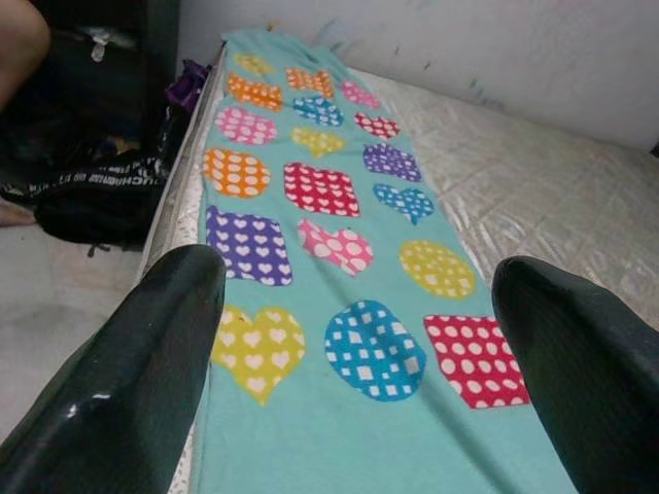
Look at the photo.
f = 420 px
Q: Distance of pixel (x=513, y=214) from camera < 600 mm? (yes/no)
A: no
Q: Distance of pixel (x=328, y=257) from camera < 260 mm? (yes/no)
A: no
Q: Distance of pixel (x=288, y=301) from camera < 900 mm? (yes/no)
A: yes
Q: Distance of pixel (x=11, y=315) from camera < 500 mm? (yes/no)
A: no
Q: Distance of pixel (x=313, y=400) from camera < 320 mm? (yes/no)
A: no
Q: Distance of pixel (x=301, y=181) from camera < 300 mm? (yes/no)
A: no
